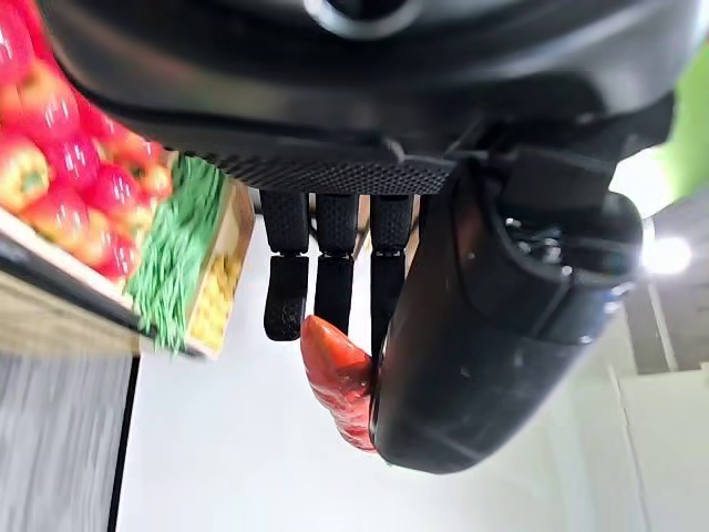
Question: Could you estimate how far point (57, 108) is from the camera, in cm?
Answer: 33.1 cm.

Question: Estimate the camera's range to point (288, 181). Use cm.
Answer: 9.4 cm.

Question: Along the viewing direction, how far away is point (193, 96), in cm?
Answer: 4.8 cm.

